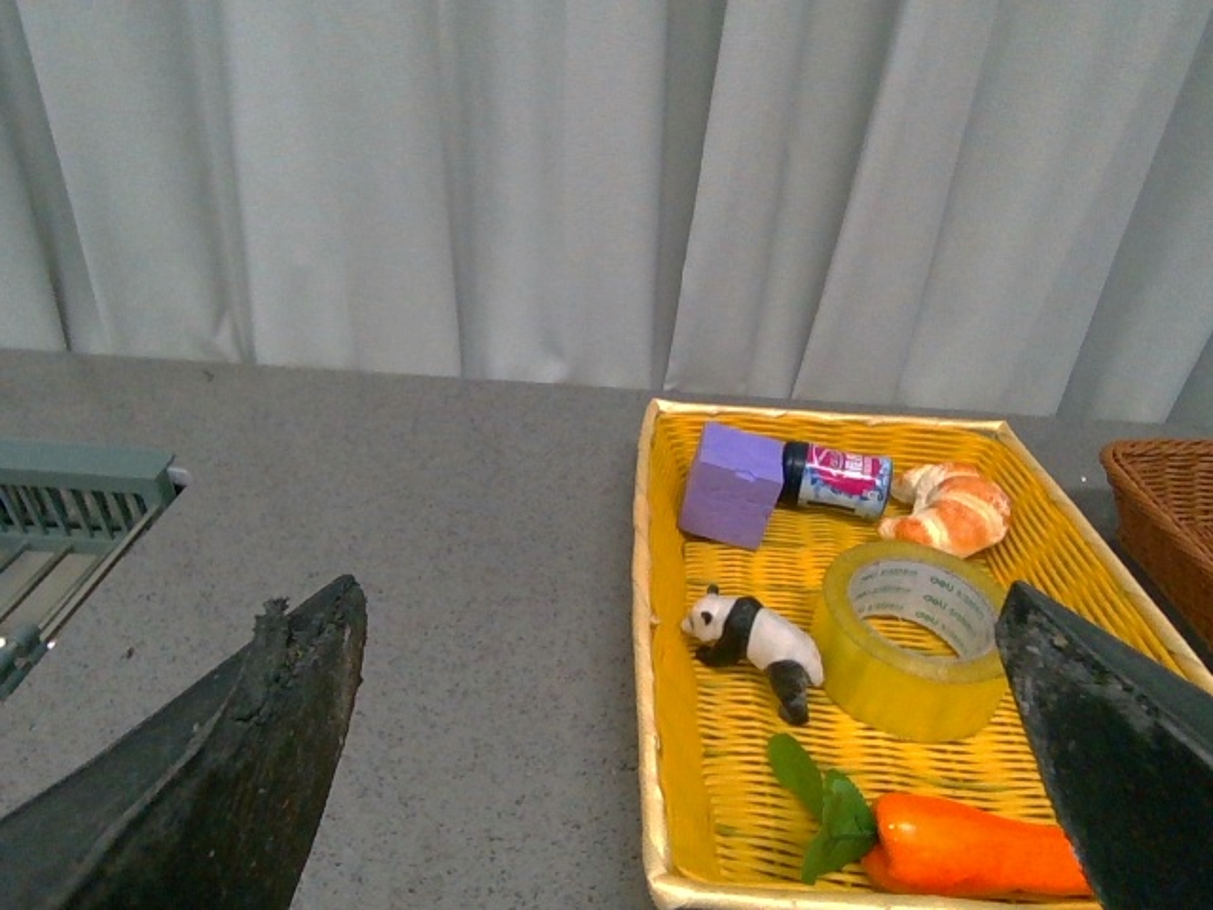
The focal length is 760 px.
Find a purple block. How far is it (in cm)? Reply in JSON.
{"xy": [734, 482], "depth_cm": 50.9}
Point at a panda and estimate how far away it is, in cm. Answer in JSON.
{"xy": [734, 626], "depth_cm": 42.5}
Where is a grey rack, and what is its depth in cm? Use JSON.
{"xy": [78, 503], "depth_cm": 59.5}
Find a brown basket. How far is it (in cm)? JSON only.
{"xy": [1160, 478], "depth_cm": 58.4}
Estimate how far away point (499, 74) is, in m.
0.605
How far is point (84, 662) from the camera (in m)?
0.437
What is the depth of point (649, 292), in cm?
69.2
